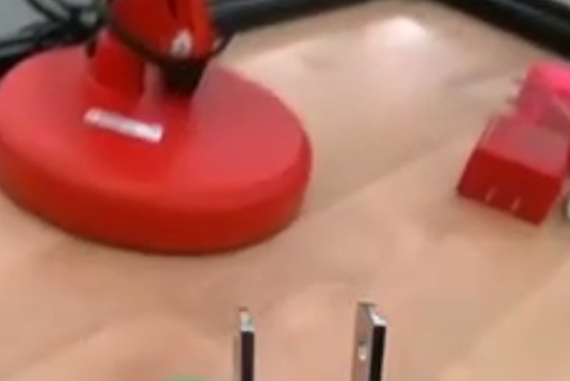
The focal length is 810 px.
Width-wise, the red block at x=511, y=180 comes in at 4.5 cm.
